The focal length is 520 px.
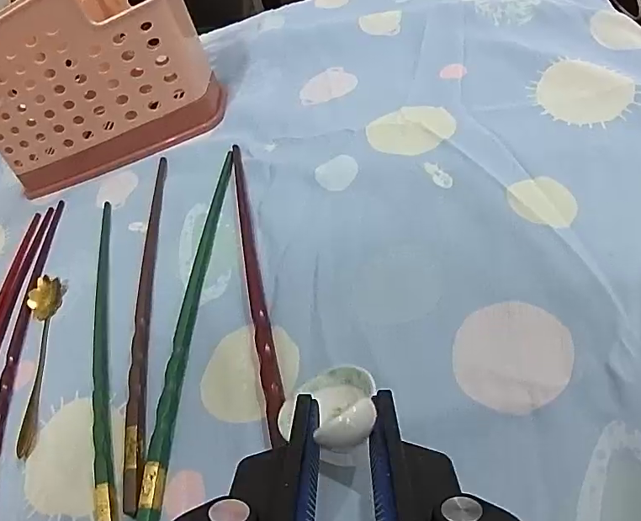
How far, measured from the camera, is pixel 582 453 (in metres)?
0.15

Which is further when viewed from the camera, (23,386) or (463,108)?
(463,108)

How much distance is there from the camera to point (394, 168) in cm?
26.9

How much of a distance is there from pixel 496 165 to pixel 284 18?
28.1cm

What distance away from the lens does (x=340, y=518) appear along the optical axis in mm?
162

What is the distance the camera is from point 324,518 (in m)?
0.16

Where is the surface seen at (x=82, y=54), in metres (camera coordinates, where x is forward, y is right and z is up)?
(0.305, -0.160, 0.139)

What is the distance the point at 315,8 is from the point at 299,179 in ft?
0.77

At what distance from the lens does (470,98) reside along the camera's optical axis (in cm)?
29.6

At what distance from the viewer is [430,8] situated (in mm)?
376

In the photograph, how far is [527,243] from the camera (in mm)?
213

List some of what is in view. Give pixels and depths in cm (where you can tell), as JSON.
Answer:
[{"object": "holder", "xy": [82, 78], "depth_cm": 32.1}, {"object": "white ceramic spoon", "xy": [342, 429]}]

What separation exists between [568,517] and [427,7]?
1.230ft

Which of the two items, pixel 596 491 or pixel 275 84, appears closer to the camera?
pixel 596 491

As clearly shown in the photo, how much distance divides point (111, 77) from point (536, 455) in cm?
33.3

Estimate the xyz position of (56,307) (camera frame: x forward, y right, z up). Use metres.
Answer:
(0.280, -0.156, -0.026)

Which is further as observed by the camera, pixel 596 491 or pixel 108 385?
pixel 108 385

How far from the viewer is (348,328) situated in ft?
0.70
